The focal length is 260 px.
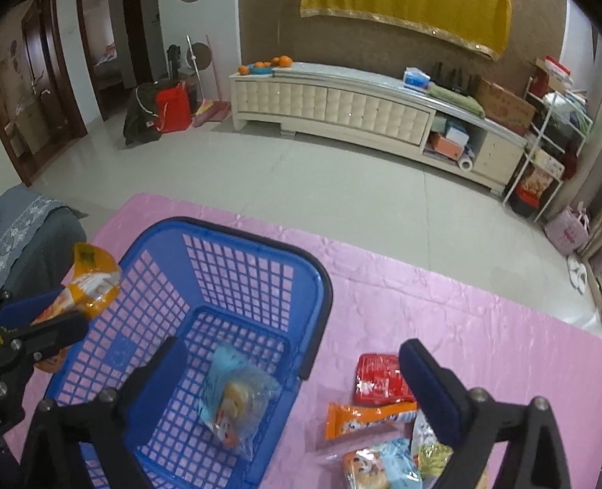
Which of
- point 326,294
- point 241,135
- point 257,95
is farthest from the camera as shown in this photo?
point 241,135

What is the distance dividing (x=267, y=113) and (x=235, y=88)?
248mm

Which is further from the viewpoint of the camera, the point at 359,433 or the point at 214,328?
the point at 214,328

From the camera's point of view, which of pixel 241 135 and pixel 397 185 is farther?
pixel 241 135

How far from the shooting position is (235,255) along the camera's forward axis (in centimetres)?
21.6

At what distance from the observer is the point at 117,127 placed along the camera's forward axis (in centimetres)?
175.4

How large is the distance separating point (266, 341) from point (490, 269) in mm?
1064

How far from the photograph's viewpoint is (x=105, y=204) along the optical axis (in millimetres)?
1076

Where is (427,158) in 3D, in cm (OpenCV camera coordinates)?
(69.6, -48.7, 126.6)

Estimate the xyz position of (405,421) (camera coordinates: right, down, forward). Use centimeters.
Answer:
(11.0, 17.7, 20.4)

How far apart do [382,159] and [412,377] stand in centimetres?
140.7

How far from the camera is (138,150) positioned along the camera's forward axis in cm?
140.6

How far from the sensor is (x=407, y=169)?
4.224ft

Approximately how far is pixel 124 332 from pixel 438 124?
58.62 inches

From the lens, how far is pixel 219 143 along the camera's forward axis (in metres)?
1.390

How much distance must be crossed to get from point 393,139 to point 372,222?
0.577 m

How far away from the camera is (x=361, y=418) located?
0.641ft

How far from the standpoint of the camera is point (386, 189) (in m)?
1.159

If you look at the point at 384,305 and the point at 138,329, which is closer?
the point at 138,329

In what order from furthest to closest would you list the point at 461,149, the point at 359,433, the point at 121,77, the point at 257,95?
the point at 121,77 > the point at 257,95 > the point at 461,149 > the point at 359,433

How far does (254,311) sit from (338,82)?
1.245m

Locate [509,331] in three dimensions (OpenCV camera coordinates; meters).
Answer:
(0.316, 0.120, 0.280)

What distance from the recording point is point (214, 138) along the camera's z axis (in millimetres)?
1429
